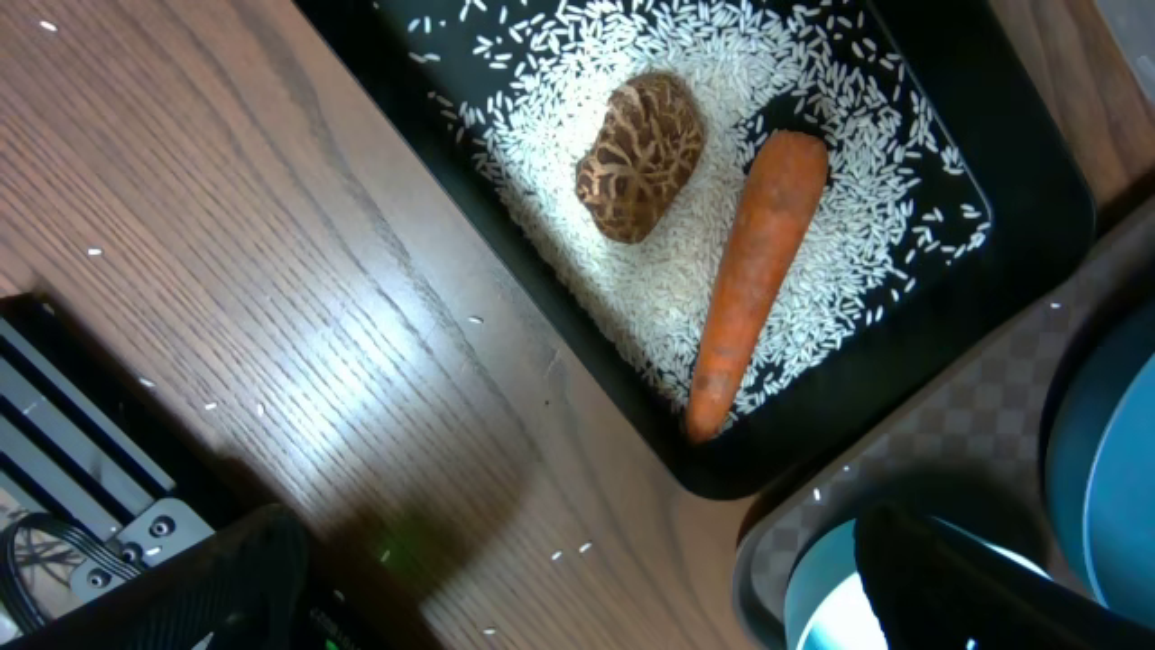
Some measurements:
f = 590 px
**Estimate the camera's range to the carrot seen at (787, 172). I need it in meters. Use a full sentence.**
The carrot seen at (787, 172) has a depth from the camera of 0.215m.

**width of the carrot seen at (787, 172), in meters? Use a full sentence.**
The width across the carrot seen at (787, 172) works out to 0.024m.

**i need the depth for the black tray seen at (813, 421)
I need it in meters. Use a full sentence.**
The black tray seen at (813, 421) lies at roughly 0.249m from the camera.

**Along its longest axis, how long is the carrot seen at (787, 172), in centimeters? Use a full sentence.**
Along its longest axis, the carrot seen at (787, 172) measures 13.0cm.

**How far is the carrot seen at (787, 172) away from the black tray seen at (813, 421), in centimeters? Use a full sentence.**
As the crow flies, the carrot seen at (787, 172) to the black tray seen at (813, 421) is 10.5cm.

